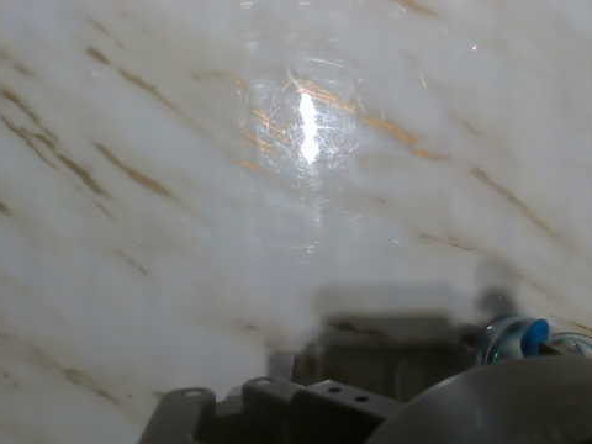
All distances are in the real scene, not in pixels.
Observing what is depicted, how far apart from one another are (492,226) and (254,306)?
0.19 meters

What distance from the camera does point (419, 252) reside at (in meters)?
0.42

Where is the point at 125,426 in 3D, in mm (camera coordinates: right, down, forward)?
(-131, 156, 434)

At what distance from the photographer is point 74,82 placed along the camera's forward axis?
0.43 meters

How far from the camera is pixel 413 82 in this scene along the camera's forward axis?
1.376 feet

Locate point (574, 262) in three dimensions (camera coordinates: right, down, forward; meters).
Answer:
(0.211, 0.030, 0.417)

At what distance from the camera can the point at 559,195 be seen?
0.42 metres

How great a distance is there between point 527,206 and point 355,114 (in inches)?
5.82

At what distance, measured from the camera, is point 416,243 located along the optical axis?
0.42m

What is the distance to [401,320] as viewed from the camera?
1.390 ft

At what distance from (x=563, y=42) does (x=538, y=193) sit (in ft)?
0.38

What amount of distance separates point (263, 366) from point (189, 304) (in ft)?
0.24

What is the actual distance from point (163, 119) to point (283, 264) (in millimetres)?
143

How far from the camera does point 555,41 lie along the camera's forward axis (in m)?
0.41

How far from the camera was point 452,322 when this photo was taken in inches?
16.62

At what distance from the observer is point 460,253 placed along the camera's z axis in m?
0.42

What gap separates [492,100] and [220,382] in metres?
0.30

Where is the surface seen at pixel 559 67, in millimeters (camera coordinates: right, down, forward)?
(198, -116, 415)
